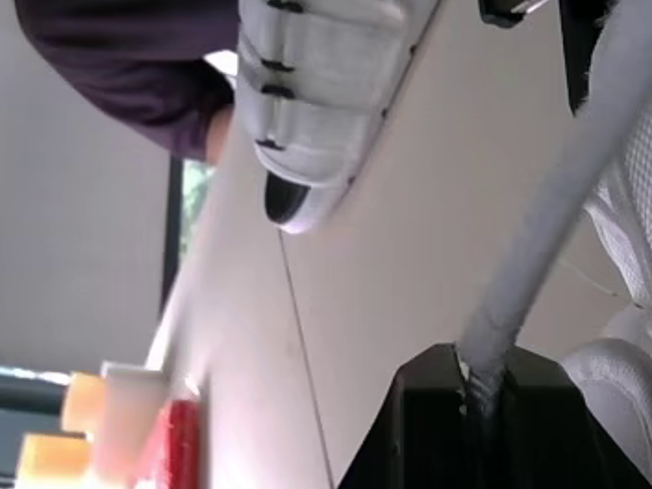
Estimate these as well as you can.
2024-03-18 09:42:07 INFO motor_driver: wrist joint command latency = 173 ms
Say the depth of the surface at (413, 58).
About 0.353m.
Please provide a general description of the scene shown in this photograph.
The photograph shows a close view over a smooth, pale surface, with a gripper at the lower edge holding a long, flexible strip. A white mechanical-looking part with a dark tip extends from the top, beside part of a clothed person. Several brightly coloured items are visible at the lower left, and a white mesh item lies at the right edge.
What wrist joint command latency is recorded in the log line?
The recorded wrist joint command latency is 173 ms.
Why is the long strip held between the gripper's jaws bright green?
The strip held in the jaws is not bright green; it is a pale grey.
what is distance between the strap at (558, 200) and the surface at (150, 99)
About 0.963m.
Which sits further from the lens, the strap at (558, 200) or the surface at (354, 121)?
The surface at (354, 121).
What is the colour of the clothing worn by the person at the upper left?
Dark purple
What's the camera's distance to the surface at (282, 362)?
About 0.444m.
